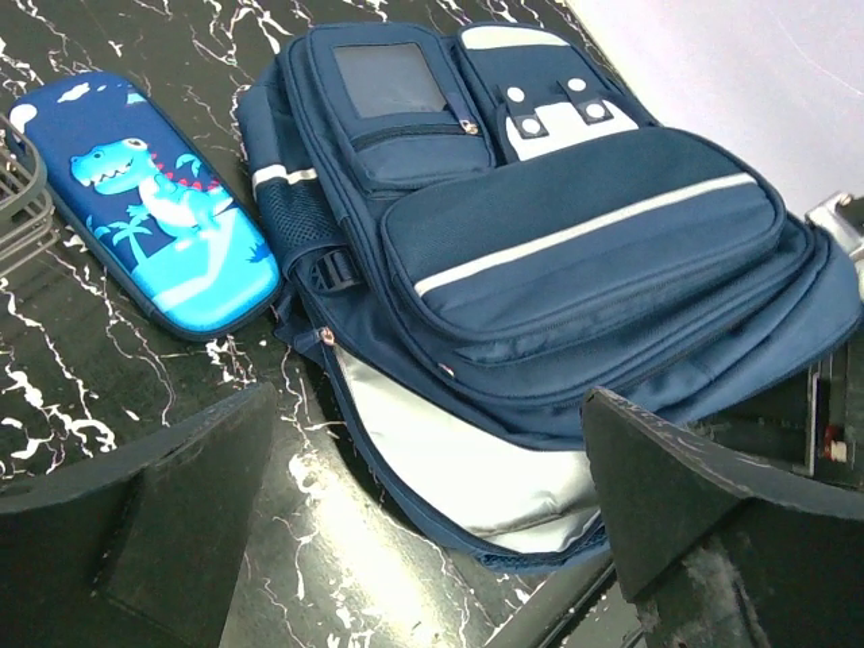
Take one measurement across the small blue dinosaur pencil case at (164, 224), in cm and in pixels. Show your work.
True size ≈ 21.9 cm
Edges: (50, 83), (244, 323)
Size in the image = √((244 − 50)² + (323 − 83)²) = 309 px
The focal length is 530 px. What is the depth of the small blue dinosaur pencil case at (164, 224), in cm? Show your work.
Distance = focal length × true size / size in the image = 530 × 21.9 / 309 = 37.6 cm
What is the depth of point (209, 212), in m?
0.38
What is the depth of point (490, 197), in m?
0.33
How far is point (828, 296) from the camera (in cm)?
28.0
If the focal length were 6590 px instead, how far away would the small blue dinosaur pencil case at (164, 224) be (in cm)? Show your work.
Distance = focal length × true size / size in the image = 6590 × 21.9 / 309 = 467.1 cm
